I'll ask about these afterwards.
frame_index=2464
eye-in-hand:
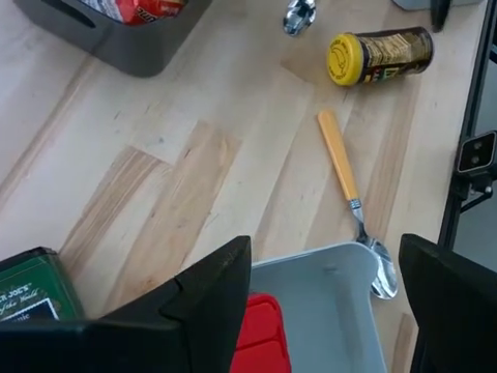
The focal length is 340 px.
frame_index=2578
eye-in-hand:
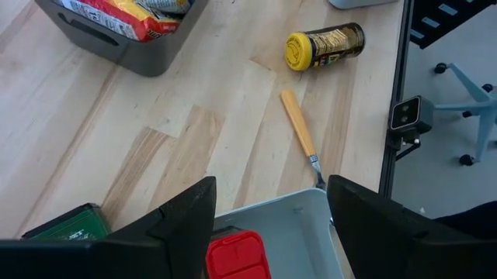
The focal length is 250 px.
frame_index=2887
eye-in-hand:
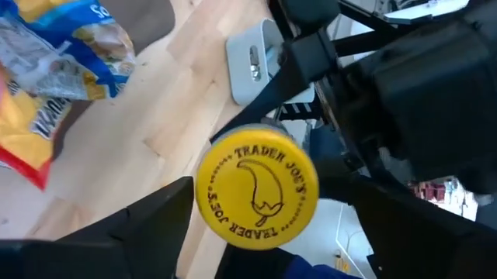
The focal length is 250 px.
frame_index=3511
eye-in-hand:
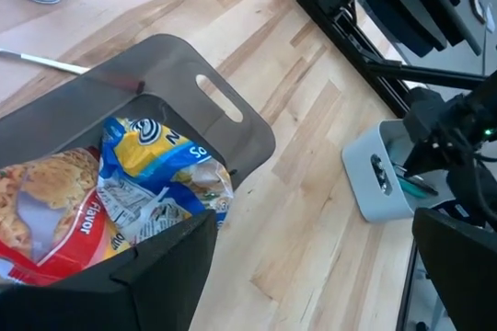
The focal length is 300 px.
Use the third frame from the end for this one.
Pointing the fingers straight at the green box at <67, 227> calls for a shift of 17.2 centimetres left and 9.0 centimetres down.
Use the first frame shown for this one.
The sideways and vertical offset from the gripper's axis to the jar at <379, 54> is 6.9 centimetres right and 6.8 centimetres up.
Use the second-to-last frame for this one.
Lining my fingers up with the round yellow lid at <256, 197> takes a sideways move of 0.8 centimetres left.
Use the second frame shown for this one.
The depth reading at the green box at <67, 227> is 21.9 centimetres.
